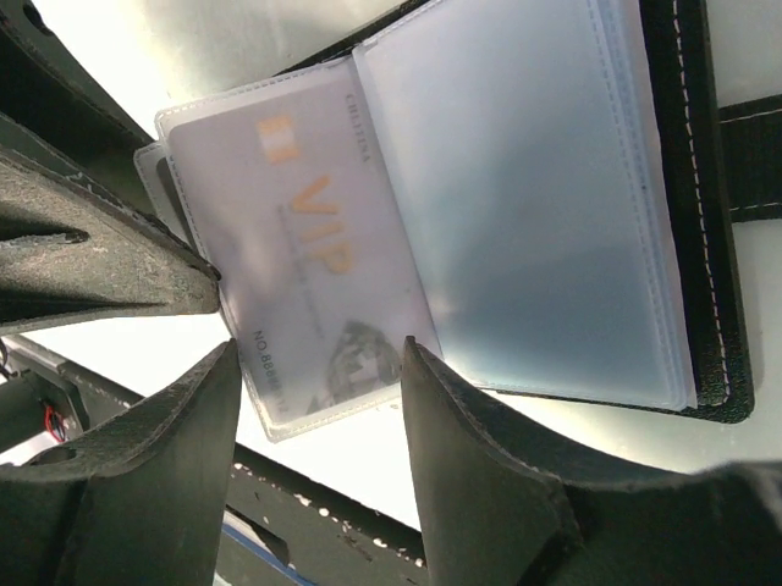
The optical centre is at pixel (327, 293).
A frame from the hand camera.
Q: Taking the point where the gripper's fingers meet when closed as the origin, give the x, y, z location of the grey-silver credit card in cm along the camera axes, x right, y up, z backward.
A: (-0.1, 2.0, 0.8)
